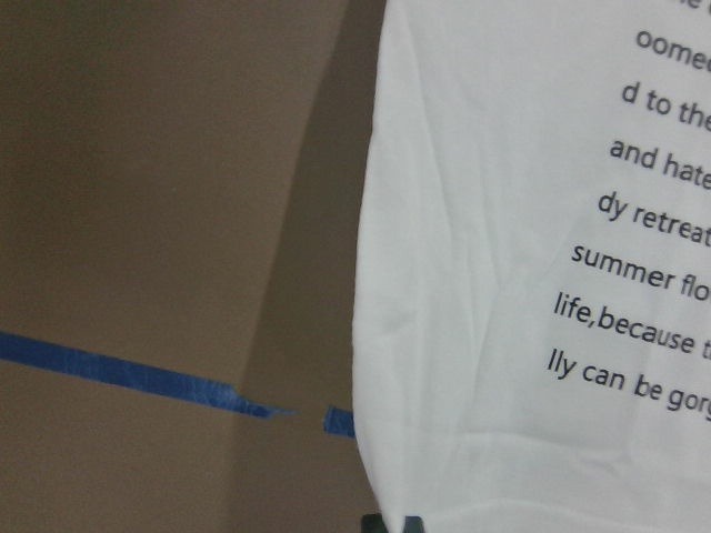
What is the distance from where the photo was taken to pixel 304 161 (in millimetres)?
194

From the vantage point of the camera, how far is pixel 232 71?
189 millimetres

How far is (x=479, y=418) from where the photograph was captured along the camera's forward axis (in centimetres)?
20.0

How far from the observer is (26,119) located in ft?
0.60

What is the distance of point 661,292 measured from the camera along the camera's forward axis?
211mm

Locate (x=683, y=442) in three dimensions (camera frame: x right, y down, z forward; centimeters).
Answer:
(13.7, 7.2, 21.5)

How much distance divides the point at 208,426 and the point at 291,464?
3.5 cm

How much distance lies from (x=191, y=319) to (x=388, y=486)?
9.2 cm

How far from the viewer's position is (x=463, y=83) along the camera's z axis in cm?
19.7

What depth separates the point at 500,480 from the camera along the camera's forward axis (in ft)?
0.67

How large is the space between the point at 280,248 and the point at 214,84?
64 mm

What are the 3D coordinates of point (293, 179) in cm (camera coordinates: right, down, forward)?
(-2.3, -3.4, 19.4)

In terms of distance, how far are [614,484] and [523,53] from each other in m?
0.18

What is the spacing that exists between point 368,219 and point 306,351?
5.5 centimetres

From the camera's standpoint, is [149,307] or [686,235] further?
[686,235]

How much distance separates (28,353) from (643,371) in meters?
0.24

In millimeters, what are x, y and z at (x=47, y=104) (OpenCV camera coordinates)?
(-110, -58, 183)

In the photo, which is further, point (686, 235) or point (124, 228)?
point (686, 235)

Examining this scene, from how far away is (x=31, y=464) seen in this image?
18.7 centimetres

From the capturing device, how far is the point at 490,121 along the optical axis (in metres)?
0.20
